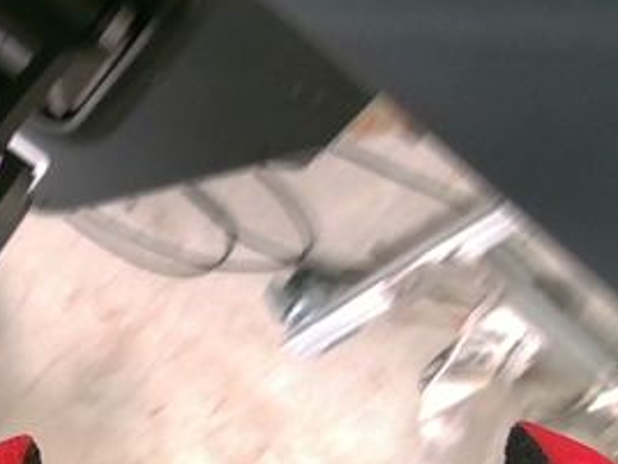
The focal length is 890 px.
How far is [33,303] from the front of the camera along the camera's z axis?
166.0 centimetres

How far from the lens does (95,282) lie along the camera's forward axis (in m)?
1.59

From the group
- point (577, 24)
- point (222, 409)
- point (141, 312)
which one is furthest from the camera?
point (222, 409)

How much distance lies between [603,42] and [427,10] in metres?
0.04

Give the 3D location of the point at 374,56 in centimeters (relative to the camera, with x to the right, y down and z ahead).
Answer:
(1.3, -3.7, 19.0)

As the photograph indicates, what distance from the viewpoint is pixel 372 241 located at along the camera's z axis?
56.03 inches

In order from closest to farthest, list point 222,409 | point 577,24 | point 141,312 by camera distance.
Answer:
point 577,24, point 141,312, point 222,409

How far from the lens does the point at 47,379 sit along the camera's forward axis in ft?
5.88

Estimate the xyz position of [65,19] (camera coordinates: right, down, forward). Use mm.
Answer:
(-218, -190, 780)

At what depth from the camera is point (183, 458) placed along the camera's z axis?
1886 mm

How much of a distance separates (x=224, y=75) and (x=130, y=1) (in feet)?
0.38

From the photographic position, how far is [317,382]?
1.65 meters

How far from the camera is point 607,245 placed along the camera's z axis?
8.30 inches

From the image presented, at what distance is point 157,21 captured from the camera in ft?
2.75

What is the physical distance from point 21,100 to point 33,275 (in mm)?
1054

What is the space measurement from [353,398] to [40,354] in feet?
2.08

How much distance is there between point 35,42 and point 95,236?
0.82 metres

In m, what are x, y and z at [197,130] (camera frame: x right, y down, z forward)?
(-0.116, -0.103, 0.907)

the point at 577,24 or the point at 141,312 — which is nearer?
the point at 577,24

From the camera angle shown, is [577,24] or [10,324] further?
[10,324]

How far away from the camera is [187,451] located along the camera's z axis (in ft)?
6.11

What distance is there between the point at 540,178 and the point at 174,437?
1730mm
